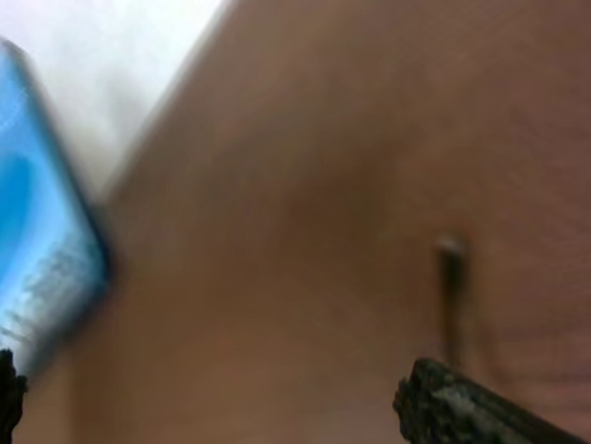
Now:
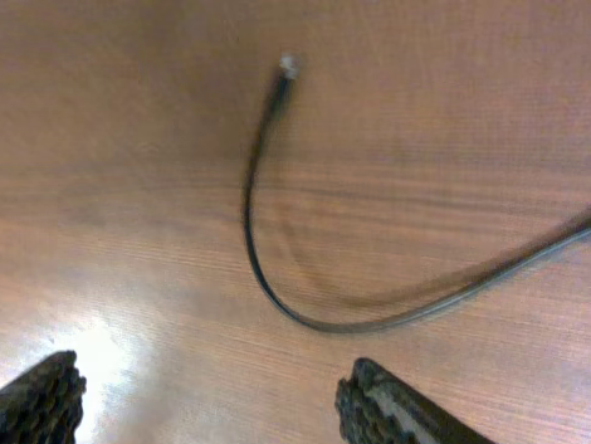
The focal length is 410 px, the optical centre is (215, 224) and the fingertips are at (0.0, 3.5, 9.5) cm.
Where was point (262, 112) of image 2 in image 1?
[440, 298]
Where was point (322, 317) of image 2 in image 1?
out of view
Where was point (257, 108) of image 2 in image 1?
[436, 298]
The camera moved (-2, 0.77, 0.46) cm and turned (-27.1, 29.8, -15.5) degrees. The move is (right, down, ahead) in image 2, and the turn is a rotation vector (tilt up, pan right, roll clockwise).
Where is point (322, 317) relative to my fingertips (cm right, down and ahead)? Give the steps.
In image 1: out of view, so can't triangulate
Estimated depth ≈ 21.7 cm
Right of the camera = (x - centre x) × depth / focal length = (322 - 215) × 21.7 / 410 = 5.7 cm
Down from the camera = (y - centre y) × depth / focal length = (317 - 224) × 21.7 / 410 = 4.9 cm
Offset = (right, down, depth) - fingertips = (5.7, 4.9, 21.7) - (0.0, 3.5, 9.5) = (5.7, 1.4, 12.2) cm
Between the fingers? no
